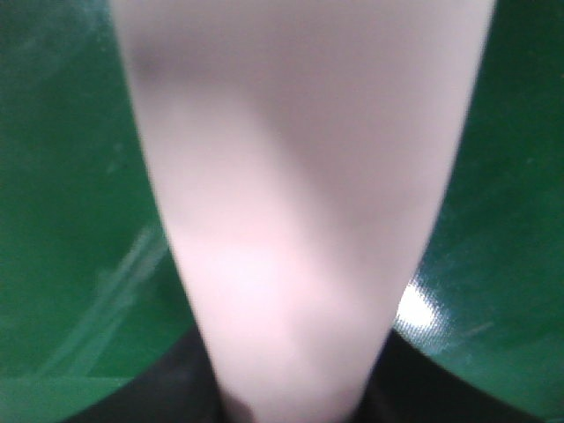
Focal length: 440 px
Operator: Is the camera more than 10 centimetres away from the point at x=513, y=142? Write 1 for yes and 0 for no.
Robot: 1
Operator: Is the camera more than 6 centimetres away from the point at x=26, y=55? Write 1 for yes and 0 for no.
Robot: 1
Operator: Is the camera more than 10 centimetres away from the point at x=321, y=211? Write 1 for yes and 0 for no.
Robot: 0
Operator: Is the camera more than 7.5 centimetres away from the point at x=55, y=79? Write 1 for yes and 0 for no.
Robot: 1
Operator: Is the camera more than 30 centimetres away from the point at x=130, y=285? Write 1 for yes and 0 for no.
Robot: 0
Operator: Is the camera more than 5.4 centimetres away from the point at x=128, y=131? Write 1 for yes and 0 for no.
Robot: 1
